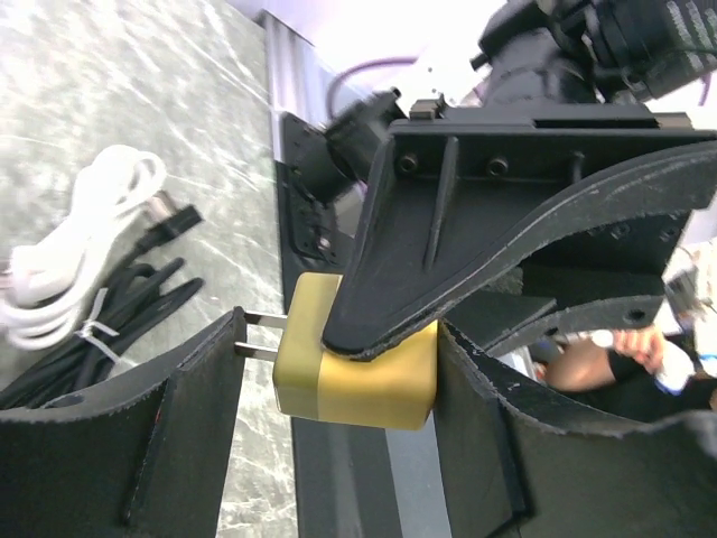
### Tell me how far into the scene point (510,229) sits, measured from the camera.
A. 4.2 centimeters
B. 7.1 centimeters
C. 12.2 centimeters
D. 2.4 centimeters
C.

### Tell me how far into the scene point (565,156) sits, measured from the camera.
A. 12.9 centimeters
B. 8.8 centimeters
A.

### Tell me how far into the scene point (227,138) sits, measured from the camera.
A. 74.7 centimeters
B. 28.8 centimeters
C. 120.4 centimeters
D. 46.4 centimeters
D.

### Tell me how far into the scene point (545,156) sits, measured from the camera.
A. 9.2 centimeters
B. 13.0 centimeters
B.

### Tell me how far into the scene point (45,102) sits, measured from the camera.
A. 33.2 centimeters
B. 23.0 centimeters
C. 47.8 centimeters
A.

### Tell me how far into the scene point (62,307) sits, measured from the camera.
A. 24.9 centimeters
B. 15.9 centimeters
A.

